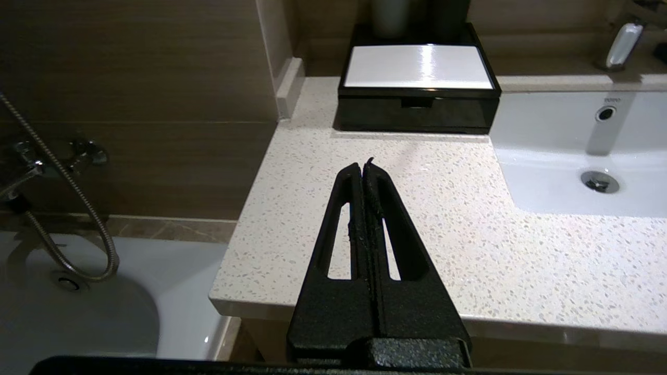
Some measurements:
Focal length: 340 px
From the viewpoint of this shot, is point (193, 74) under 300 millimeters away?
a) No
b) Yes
a)

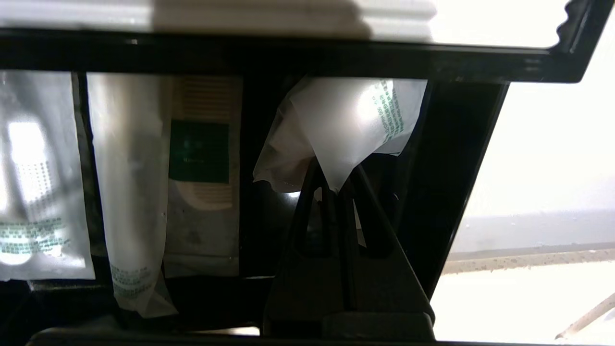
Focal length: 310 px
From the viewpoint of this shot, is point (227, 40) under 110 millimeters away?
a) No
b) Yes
b)

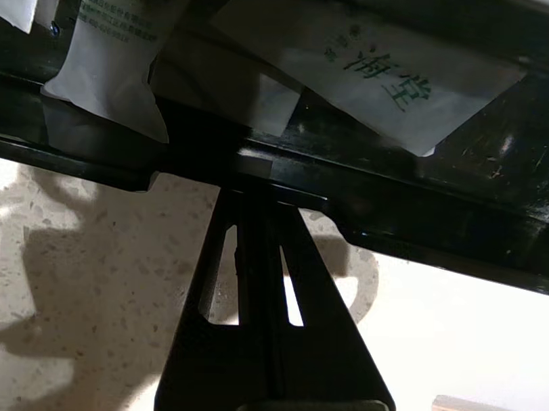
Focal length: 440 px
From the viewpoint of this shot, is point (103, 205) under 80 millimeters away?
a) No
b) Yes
a)

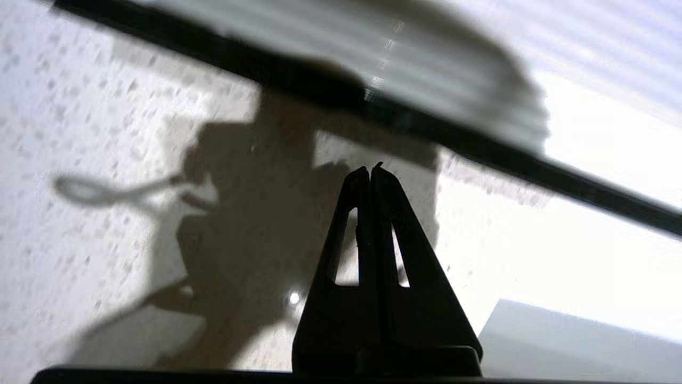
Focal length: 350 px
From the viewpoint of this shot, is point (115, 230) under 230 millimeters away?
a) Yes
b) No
a)

